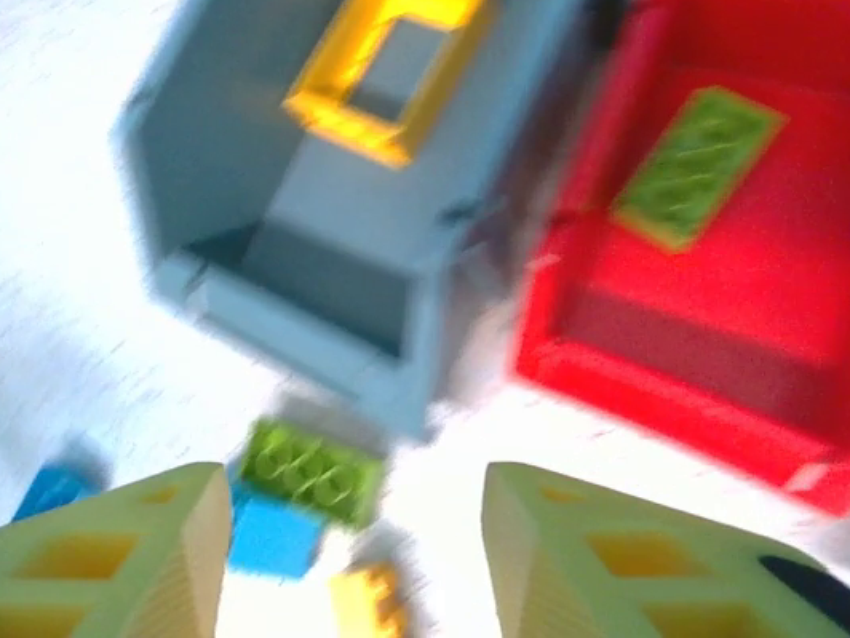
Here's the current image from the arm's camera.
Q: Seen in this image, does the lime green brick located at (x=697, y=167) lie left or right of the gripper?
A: right
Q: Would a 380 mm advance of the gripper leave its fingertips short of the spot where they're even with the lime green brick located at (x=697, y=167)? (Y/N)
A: N
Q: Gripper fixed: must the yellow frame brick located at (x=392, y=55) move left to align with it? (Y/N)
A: Y
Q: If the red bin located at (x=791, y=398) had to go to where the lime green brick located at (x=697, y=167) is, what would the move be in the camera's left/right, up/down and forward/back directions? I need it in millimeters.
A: 28 mm to the left / 93 mm up / 16 mm forward
